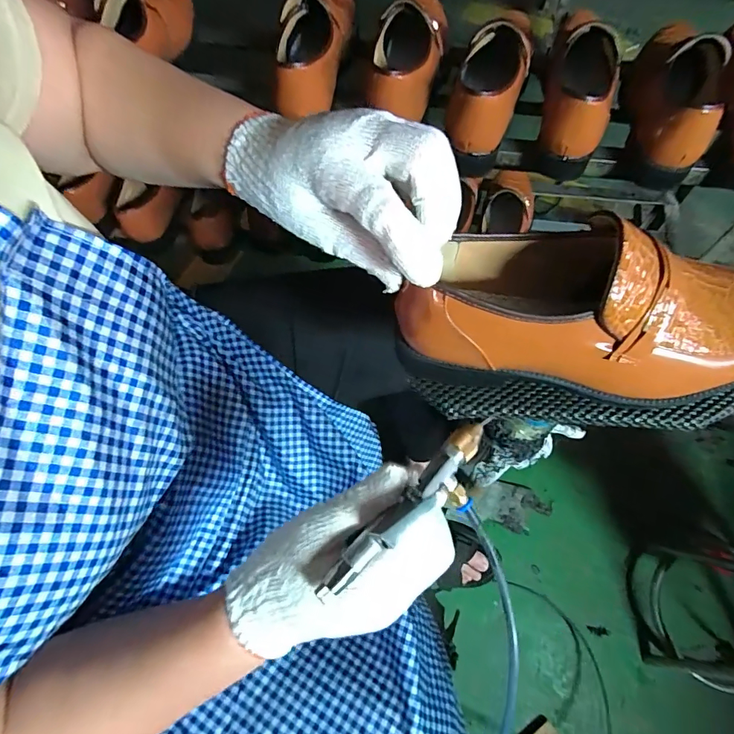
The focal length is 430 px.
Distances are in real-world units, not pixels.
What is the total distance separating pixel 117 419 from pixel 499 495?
31.28 inches

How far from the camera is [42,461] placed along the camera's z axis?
0.734ft

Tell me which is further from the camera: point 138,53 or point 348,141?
point 138,53

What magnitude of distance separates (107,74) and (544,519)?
0.93 m

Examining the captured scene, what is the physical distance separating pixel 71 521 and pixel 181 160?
235 mm

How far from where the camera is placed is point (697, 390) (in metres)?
0.26

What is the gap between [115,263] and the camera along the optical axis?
26.6cm

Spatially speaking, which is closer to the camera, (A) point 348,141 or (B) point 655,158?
(A) point 348,141

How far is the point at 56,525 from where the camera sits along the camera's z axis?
0.22 meters

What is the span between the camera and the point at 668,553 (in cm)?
75.9

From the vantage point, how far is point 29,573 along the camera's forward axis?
0.21 metres

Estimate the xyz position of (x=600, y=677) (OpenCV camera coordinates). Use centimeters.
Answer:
(44.0, 58.1, 74.7)

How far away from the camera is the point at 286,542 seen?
9.56 inches

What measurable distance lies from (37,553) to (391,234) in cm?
22.9

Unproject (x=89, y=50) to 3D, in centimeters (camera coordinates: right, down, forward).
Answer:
(-19.5, -22.6, 34.0)

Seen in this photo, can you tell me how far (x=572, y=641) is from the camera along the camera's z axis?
77.3 cm

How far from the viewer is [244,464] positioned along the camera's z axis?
0.47m

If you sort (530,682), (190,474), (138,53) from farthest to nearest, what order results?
1. (530,682)
2. (190,474)
3. (138,53)

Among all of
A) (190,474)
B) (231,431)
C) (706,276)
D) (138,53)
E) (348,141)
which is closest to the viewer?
(348,141)

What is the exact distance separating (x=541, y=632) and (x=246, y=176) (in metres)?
0.92

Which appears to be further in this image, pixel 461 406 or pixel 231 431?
pixel 231 431

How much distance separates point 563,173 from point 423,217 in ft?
1.45

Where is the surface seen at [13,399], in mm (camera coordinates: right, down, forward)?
(-163, 16, 219)
